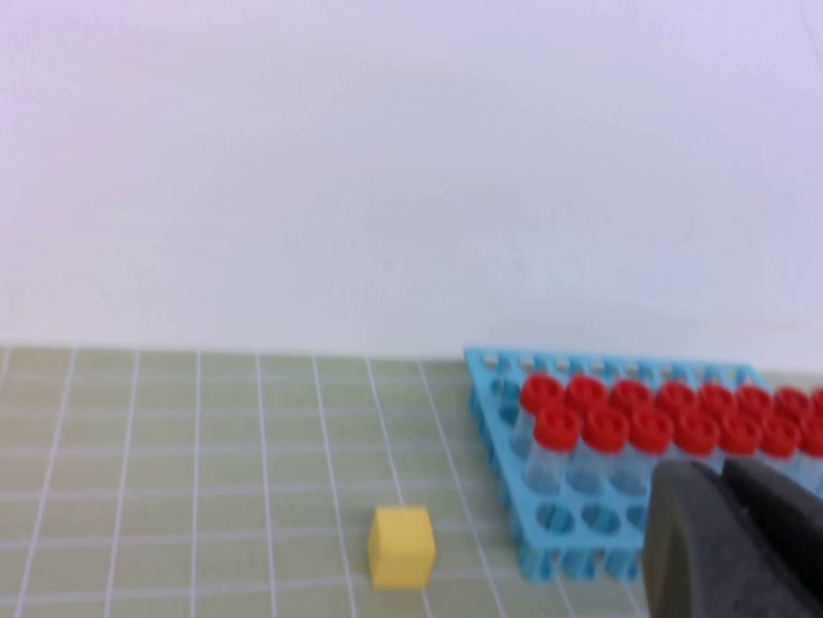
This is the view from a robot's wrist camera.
**Question:** Tell me the width of the test tube at (558, 424) in the real world. Measure in meters. Roughly is fine. Answer in JSON.
**Answer:** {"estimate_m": 0.03}

**Question:** Can you tell how far the test tube at (558, 424) is from the camera? Measure in meters. Roughly is fine. Answer in JSON.
**Answer:** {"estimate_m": 0.56}

